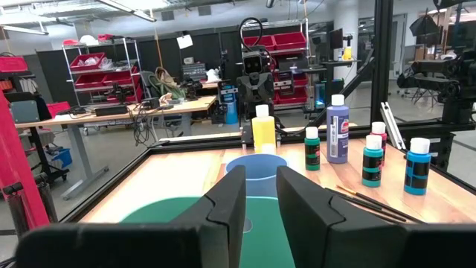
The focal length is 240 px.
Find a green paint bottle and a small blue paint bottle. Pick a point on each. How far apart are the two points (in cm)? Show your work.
Green paint bottle: pixel (311, 141), depth ≈ 56.1 cm
Small blue paint bottle: pixel (419, 156), depth ≈ 42.3 cm
Offset in the image plane ≈ 15.4 cm
Depth offset = 56.1 - 42.3 = 13.8 cm
Straight-line distance = sqrt(offset in the image plane^2 + depth offset^2) = sqrt(15.4^2 + 13.8^2) = 20.7 cm
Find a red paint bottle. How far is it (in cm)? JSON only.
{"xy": [377, 125], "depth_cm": 53.8}
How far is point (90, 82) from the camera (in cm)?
372.1
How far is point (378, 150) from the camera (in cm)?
46.5
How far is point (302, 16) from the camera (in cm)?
404.3
